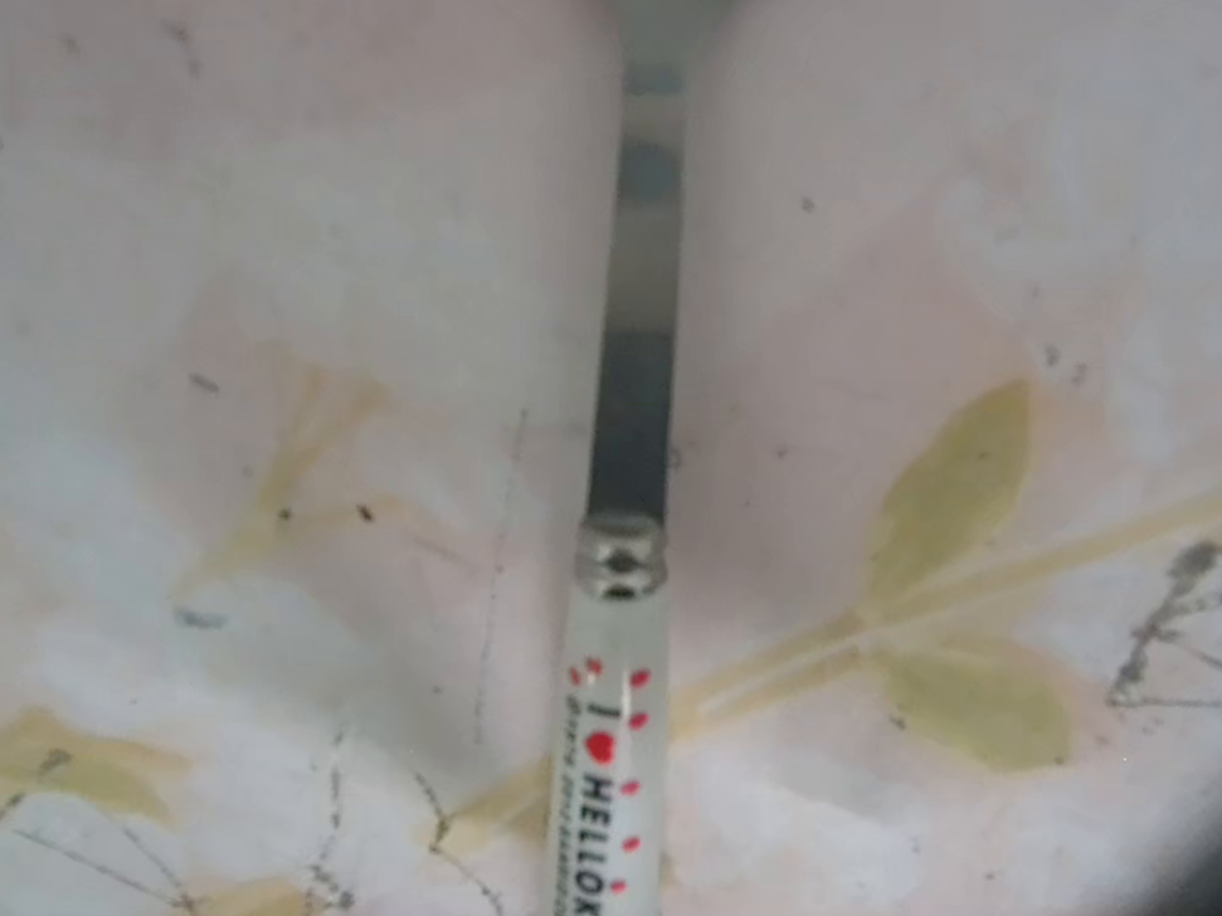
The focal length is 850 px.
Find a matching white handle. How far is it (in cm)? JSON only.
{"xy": [612, 712], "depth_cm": 8.5}
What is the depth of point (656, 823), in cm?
9.5
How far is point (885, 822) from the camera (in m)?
0.110
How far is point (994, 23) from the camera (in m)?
0.068
